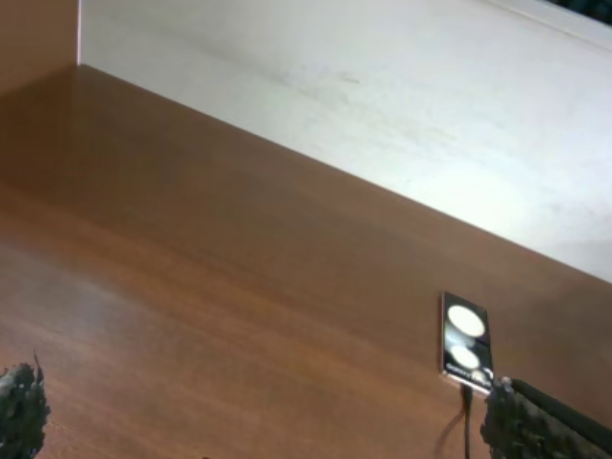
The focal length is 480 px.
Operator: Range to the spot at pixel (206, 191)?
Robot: 0.73 metres
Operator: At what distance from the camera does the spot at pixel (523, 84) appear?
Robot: 0.81 metres
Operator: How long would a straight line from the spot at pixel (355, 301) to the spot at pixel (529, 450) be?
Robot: 0.57 metres
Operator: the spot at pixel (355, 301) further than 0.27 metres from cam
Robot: Yep
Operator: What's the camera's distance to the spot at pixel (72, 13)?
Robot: 0.85 metres
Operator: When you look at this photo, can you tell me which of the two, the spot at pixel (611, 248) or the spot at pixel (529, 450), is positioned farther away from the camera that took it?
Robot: The spot at pixel (611, 248)
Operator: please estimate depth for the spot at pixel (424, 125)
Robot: 0.87 metres
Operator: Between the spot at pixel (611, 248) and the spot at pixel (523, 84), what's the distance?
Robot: 0.37 metres
